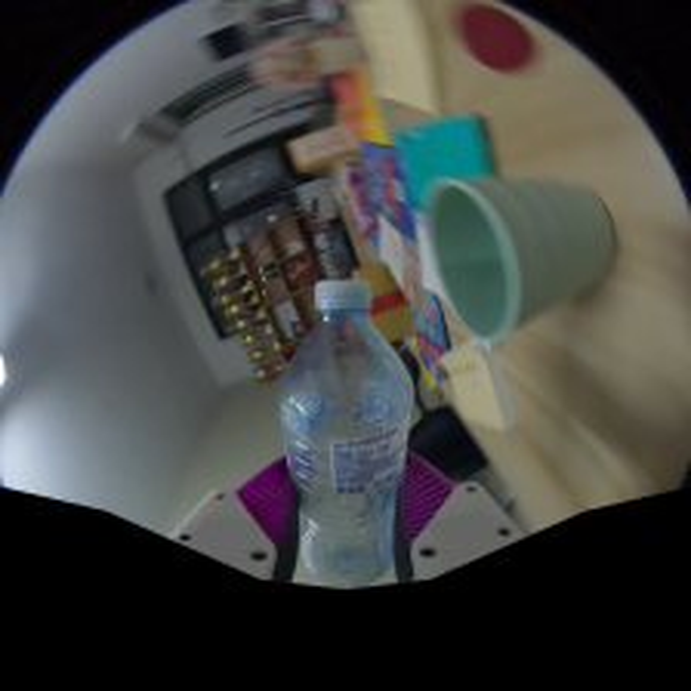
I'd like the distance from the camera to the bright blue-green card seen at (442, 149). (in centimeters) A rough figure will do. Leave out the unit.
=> 22
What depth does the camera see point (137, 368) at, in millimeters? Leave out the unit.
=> 2200
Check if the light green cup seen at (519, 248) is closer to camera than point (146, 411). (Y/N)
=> Y
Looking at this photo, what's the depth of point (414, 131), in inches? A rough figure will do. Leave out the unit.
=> 10
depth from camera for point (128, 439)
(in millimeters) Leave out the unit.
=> 1746
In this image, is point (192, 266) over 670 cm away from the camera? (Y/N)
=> N
